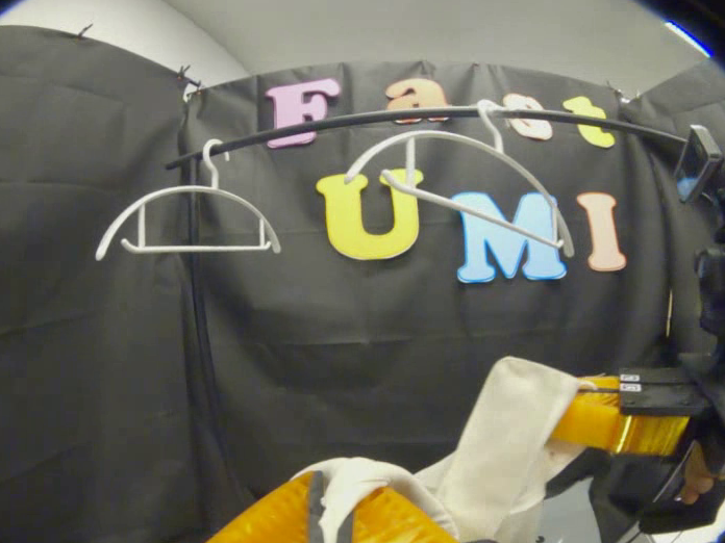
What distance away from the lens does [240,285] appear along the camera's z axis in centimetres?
103.2

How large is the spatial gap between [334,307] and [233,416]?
57.9 centimetres

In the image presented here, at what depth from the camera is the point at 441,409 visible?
36.51 inches

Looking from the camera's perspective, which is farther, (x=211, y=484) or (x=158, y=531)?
(x=211, y=484)

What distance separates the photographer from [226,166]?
106.8 cm

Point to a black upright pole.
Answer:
[197, 324]

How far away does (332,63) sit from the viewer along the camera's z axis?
42.34 inches

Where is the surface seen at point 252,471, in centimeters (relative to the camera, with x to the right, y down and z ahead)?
(-39.7, 84.5, 98.1)

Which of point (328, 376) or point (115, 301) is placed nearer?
point (115, 301)

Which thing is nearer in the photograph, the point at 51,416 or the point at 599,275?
the point at 51,416

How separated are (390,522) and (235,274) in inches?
41.26

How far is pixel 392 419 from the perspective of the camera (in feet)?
3.088

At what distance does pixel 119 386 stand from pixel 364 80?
1411mm

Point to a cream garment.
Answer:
(499, 447)

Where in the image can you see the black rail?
[422,112]

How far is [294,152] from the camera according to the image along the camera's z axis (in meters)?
1.052

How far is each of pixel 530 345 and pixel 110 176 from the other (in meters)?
1.386

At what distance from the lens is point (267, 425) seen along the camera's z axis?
0.987 metres

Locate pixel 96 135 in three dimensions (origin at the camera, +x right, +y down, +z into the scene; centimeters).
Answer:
(-76.3, -50.4, 67.9)

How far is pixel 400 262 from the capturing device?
98.1 cm
